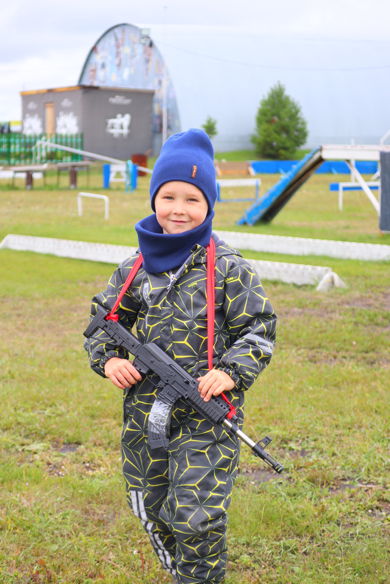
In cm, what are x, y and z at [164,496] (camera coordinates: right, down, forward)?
(-11, 74, 216)

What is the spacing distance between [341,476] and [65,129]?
112 ft

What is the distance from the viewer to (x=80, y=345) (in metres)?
5.64

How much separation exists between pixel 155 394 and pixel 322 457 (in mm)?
1684

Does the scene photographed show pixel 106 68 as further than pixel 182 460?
Yes

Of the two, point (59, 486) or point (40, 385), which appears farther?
point (40, 385)

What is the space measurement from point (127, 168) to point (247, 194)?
4.53m

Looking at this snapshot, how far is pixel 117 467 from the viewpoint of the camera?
3.41m

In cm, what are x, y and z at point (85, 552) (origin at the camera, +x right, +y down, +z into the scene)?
(-49, 116, 267)

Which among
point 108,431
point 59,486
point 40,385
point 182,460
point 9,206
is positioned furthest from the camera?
point 9,206

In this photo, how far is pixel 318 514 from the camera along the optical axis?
9.59 feet

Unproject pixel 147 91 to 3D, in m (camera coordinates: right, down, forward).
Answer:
(-2.81, -11.81, 35.25)

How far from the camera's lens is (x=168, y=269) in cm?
215

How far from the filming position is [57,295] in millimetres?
7586

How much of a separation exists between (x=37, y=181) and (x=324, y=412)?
25313 mm

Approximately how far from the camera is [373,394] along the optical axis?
13.9 ft

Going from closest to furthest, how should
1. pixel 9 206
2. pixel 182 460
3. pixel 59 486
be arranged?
1. pixel 182 460
2. pixel 59 486
3. pixel 9 206

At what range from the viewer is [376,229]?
12781 millimetres

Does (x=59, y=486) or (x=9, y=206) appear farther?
(x=9, y=206)

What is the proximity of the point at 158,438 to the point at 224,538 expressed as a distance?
1.39 feet

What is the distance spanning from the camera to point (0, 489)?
124 inches

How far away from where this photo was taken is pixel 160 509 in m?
2.13

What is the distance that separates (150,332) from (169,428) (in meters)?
0.34
